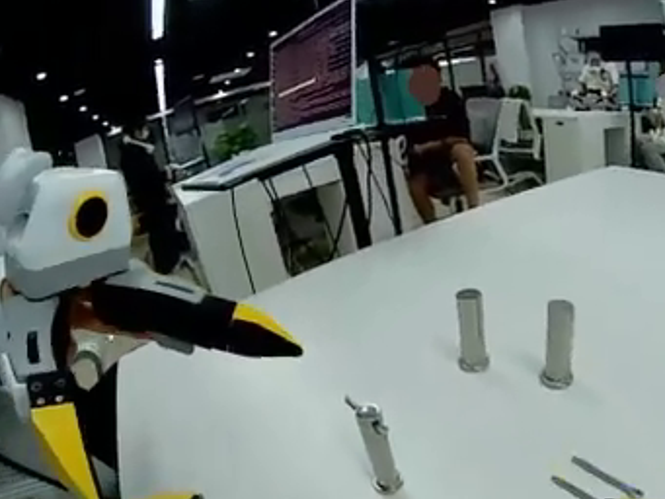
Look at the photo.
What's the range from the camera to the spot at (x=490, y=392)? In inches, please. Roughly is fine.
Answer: ~11 inches
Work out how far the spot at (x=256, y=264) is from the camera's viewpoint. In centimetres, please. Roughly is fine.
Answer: ~199 centimetres
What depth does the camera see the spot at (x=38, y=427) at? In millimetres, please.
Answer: ~115 millimetres
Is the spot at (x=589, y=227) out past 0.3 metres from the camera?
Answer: yes
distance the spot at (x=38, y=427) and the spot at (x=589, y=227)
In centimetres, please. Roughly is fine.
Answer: ~65 centimetres
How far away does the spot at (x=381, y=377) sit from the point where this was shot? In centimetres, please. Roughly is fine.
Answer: ~33 centimetres
